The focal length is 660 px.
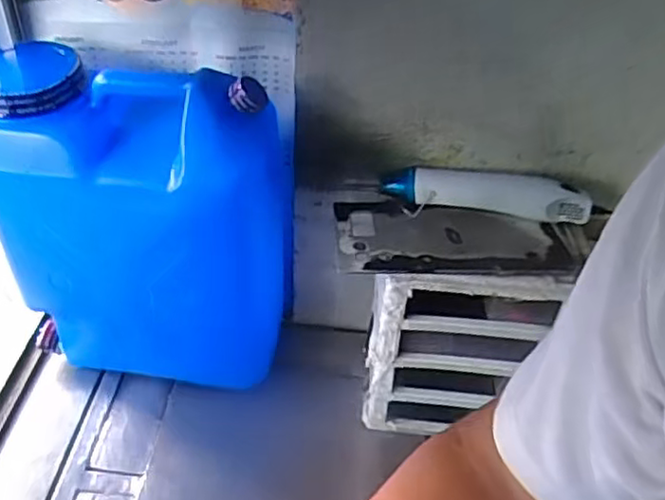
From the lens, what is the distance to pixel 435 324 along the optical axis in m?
0.725

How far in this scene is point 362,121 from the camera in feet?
2.423

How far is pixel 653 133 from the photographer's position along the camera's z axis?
74.0cm

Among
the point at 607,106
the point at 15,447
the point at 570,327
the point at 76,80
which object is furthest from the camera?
the point at 15,447

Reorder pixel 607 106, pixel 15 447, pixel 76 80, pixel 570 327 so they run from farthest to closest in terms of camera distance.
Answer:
pixel 15 447 → pixel 607 106 → pixel 76 80 → pixel 570 327

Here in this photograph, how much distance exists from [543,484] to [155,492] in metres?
0.560

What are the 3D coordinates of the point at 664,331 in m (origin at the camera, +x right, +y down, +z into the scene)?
(0.117, 0.028, 0.250)

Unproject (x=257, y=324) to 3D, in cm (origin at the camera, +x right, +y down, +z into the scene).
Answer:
(-9.8, 9.4, 84.3)

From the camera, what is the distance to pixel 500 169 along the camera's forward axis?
76.4 cm

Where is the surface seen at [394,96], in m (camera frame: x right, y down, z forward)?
(0.066, -0.169, 0.721)

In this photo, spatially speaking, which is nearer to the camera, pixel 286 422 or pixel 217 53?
pixel 217 53

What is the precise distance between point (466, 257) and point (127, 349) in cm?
43.0

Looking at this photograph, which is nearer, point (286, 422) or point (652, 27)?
point (652, 27)

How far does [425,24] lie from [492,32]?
66 millimetres

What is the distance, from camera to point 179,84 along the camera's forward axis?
629 mm

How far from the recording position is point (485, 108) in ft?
2.396

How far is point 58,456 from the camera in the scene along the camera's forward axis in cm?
79.6

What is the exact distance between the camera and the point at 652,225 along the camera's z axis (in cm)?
25.4

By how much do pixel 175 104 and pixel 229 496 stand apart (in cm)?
46.5

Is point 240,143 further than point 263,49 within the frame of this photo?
No

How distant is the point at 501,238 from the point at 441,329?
118mm

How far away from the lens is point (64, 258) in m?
0.709

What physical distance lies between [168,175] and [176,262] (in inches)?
5.08
